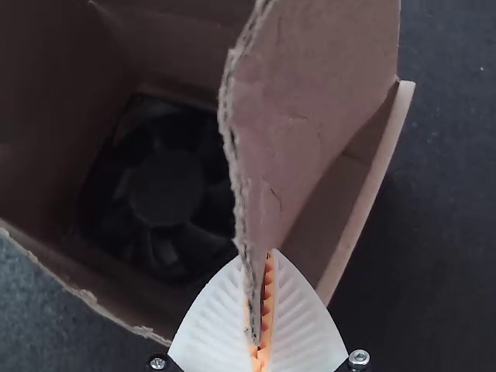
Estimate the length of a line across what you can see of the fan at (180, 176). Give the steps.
Actual span ≈ 9.3 cm
Edges: (136, 265), (212, 114)
Span in the image = sqrt((212 - 136)^2 + (265 - 114)^2) = 169 px
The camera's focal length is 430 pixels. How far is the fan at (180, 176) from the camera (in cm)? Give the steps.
Distance from the camera = focal length * actual span / span in the image = 430 * 9.3 / 169 = 23.7 cm
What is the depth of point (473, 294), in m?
0.198
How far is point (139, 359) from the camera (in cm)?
21.2
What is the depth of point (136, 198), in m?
0.225
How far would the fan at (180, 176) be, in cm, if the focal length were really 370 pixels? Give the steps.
Distance from the camera = focal length * actual span / span in the image = 370 * 9.3 / 169 = 20.4 cm
